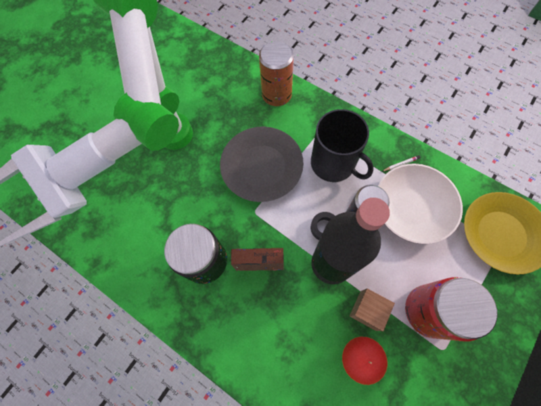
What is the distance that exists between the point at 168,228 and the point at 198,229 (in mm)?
149

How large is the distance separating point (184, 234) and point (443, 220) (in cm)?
46.6

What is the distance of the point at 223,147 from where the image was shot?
70.8 centimetres

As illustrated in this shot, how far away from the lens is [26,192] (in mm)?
687

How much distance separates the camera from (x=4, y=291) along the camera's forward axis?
1519mm

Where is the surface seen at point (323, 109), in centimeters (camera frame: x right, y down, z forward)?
(11.6, -20.4, 73.3)

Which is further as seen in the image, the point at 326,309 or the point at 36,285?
the point at 36,285

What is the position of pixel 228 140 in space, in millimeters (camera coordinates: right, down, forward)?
(-90, -133, 714)

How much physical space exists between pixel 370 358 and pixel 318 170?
0.337 metres

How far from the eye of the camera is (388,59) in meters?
1.897

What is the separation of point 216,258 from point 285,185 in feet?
0.696

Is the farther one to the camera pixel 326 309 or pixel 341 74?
pixel 341 74

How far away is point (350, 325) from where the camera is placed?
1.910 ft

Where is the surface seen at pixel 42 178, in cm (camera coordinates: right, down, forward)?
(-29.7, -3.2, 43.9)

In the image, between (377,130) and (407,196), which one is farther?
(377,130)

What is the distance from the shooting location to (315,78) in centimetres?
186.6

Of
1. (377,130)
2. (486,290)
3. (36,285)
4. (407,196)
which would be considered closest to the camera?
(486,290)

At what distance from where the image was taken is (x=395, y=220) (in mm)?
638

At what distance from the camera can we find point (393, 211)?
0.645 m

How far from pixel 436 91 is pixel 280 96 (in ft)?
4.796

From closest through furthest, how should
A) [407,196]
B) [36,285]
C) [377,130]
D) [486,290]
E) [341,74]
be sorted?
[486,290] < [407,196] < [377,130] < [36,285] < [341,74]

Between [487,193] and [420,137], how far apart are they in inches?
46.88

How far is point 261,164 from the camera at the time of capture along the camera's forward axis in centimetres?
68.7
